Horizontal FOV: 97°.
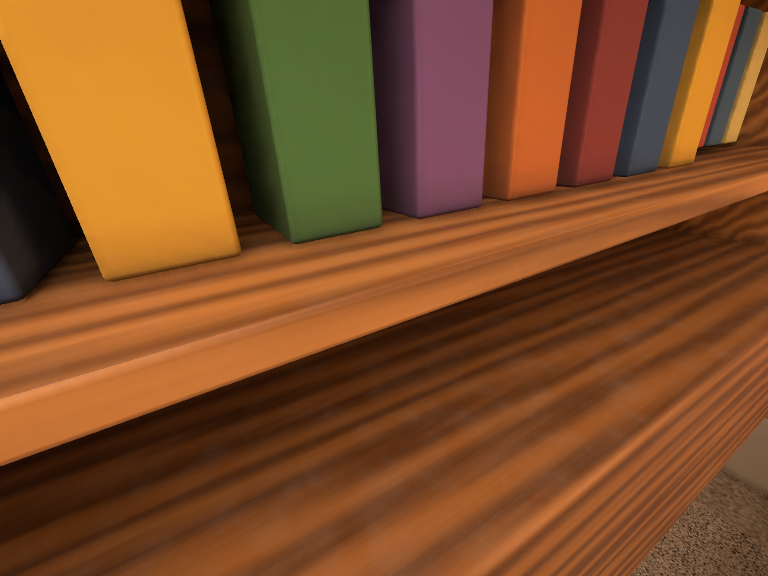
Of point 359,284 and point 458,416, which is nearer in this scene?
point 359,284

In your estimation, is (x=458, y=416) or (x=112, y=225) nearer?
(x=112, y=225)

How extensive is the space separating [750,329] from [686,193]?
332mm

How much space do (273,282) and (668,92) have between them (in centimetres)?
62.9

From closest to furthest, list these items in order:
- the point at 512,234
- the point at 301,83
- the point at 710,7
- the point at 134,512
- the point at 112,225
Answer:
1. the point at 112,225
2. the point at 301,83
3. the point at 512,234
4. the point at 134,512
5. the point at 710,7

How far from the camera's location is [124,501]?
33.7 centimetres

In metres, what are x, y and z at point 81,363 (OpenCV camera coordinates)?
(-0.129, 0.032, 0.144)

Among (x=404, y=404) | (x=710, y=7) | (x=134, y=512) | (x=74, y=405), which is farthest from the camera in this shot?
(x=710, y=7)

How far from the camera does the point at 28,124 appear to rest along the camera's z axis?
1.056 feet

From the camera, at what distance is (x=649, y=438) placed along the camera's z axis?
0.382 m

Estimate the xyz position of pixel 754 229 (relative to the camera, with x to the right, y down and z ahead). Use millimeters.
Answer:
(965, -152, 884)

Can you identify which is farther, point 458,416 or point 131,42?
point 458,416

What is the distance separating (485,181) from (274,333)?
346 mm

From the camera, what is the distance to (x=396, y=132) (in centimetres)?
33.8

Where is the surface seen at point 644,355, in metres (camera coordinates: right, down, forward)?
(0.381, 0.099, 0.496)

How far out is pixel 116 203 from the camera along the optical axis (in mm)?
218

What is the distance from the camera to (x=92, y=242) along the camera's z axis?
0.717 ft

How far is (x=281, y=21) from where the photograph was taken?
0.757 ft

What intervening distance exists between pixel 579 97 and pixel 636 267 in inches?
21.17

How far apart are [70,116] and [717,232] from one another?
1.344 meters

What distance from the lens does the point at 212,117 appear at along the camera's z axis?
393mm

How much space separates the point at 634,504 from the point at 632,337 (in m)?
0.235

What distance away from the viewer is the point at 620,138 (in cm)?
51.1
